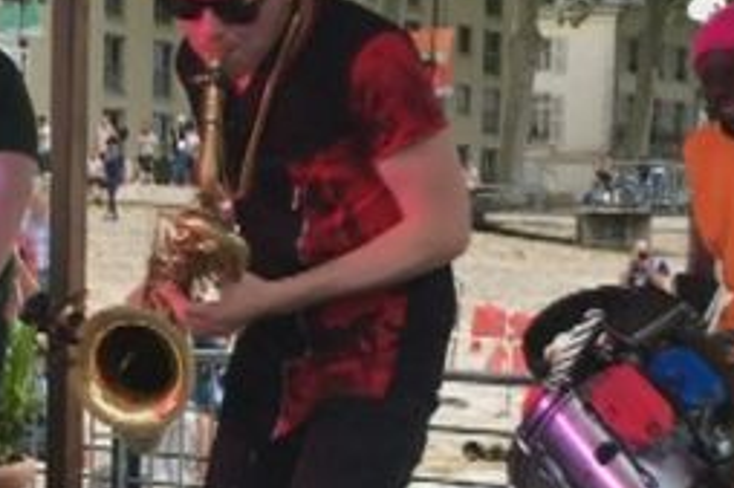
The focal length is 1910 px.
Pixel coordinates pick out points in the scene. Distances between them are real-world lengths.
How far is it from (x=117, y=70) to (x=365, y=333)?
61892mm

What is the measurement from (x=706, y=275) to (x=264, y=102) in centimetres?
205

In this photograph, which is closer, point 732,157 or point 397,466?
point 397,466

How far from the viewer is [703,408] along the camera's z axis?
12.8 ft

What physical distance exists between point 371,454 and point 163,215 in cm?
51

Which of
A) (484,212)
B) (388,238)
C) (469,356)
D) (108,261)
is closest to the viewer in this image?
(388,238)

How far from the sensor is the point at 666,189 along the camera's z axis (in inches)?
1854

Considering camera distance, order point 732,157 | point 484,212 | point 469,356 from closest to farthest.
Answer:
point 732,157, point 469,356, point 484,212

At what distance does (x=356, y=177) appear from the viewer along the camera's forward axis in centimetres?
302

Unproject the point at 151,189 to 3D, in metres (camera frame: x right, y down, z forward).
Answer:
(-4.19, -1.07, 37.16)

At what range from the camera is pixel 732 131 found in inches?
183

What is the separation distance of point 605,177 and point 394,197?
39483 millimetres

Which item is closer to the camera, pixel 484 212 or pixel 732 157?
pixel 732 157

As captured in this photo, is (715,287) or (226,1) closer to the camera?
(226,1)

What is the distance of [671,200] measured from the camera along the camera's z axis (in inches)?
1835

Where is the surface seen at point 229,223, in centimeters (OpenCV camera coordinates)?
(-22, -3, 303)

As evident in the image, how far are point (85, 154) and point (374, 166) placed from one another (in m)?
4.92

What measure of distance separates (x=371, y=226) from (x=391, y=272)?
130 mm

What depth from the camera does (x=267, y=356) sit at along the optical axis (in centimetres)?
314

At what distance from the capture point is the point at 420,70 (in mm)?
3077

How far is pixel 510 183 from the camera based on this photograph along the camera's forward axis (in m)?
41.2

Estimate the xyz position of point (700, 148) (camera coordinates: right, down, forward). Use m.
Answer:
(0.82, -0.23, 4.81)

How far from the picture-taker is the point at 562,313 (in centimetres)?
417
